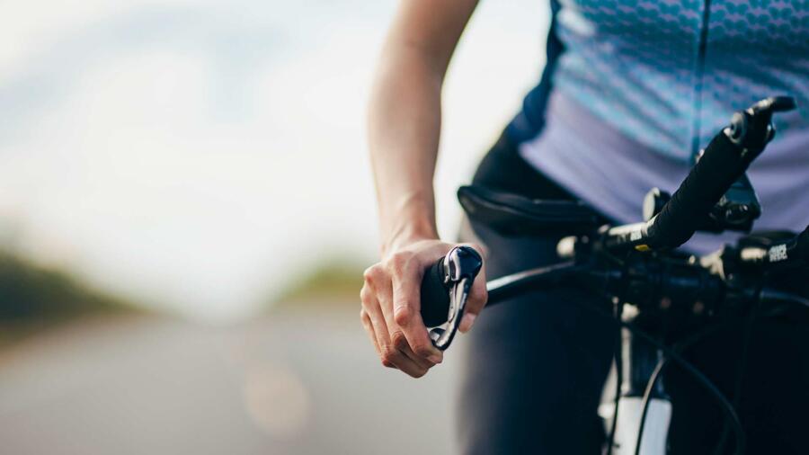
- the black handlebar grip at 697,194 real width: 0.031 m.
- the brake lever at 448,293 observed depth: 1.120 m.
